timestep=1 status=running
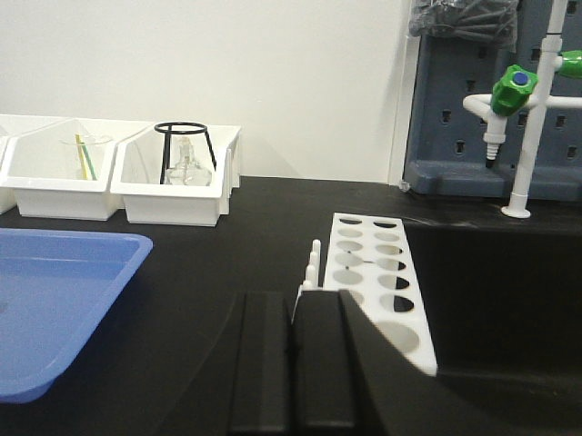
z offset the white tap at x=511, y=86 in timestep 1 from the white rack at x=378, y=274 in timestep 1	15.6 cm.
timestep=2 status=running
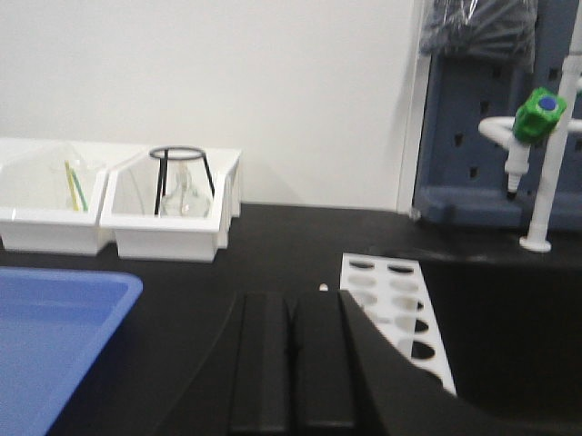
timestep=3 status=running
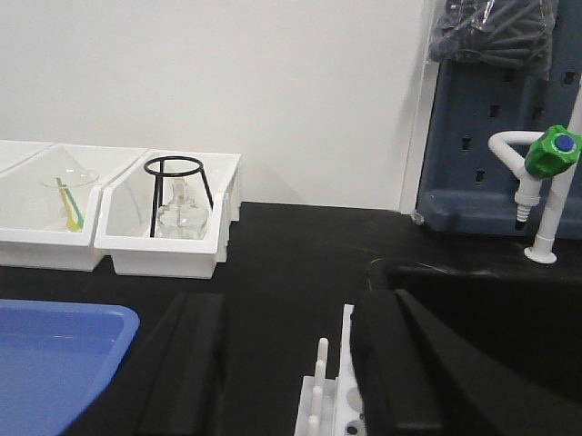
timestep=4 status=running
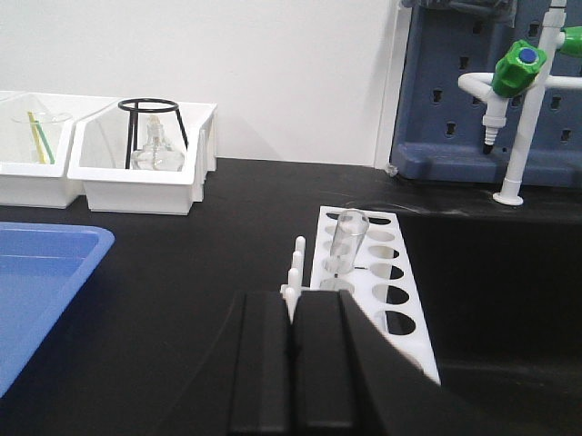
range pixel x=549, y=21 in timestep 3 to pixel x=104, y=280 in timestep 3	68.3 cm.
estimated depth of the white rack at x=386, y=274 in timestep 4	31.4 cm.
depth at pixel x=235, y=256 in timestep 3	65.9 cm.
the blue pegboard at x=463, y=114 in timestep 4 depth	78.2 cm.
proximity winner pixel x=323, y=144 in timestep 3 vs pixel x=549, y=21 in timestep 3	Pixel x=549, y=21 in timestep 3.
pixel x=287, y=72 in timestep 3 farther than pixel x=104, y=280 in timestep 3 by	16.1 cm.
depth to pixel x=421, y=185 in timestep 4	75.8 cm.
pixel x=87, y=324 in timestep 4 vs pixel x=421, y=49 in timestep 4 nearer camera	Pixel x=87, y=324 in timestep 4.
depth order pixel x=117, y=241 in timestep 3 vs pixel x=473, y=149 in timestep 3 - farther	Pixel x=473, y=149 in timestep 3.
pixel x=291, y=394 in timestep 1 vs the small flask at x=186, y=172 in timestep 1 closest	Pixel x=291, y=394 in timestep 1.
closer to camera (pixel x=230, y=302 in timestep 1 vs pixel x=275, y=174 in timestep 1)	Pixel x=230, y=302 in timestep 1.
